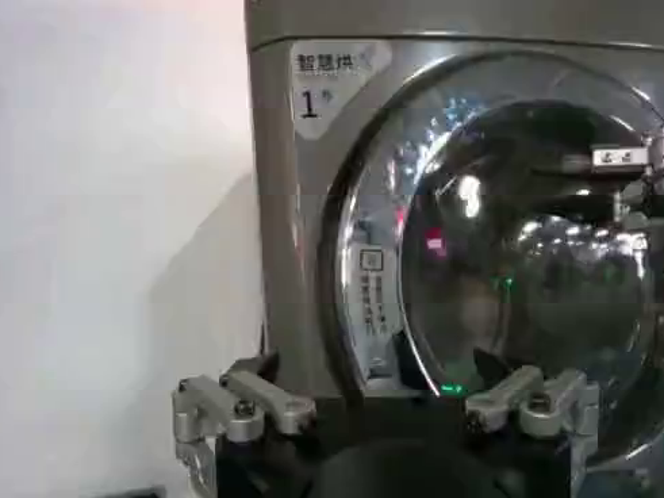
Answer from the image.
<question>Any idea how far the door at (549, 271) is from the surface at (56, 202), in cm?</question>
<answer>approx 111.2 cm</answer>
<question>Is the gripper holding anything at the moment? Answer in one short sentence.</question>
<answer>No, the gripper's jaws are open and don't appear to be holding anything.</answer>
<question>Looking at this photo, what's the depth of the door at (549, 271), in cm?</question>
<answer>It's about 56.4 cm away.</answer>
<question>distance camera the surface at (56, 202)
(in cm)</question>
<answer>Roughly 112.3 cm from the viewpoint.</answer>
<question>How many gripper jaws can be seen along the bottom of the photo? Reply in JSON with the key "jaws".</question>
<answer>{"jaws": 2}</answer>
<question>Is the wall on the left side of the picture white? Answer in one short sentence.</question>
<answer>Yes, the wall on the left is white.</answer>
